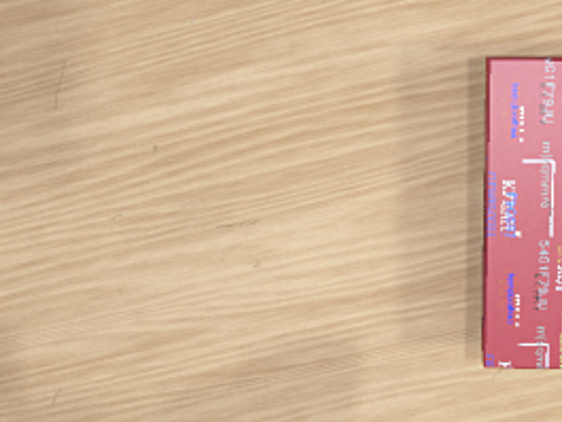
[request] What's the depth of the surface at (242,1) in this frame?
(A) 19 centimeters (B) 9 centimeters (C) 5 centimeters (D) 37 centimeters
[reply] D
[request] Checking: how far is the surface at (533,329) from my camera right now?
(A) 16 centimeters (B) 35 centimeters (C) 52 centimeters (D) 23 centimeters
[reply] B
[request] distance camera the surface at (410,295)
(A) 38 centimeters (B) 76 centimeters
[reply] A
